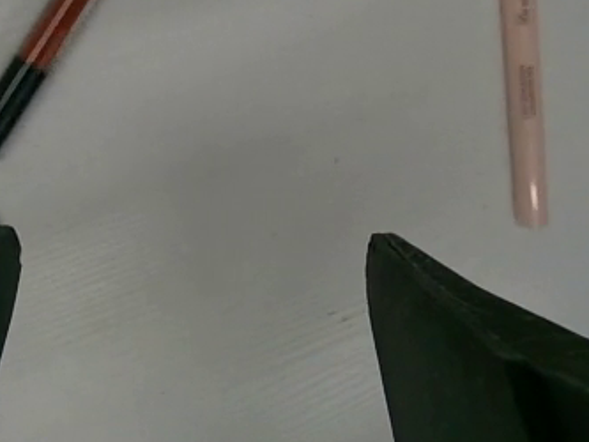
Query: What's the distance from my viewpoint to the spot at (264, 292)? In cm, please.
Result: 29.3 cm
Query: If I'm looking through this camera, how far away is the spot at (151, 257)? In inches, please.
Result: 10.6 in
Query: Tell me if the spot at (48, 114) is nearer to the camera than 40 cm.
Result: Yes
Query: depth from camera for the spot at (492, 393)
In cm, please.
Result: 8.5 cm
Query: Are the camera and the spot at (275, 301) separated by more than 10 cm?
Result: Yes
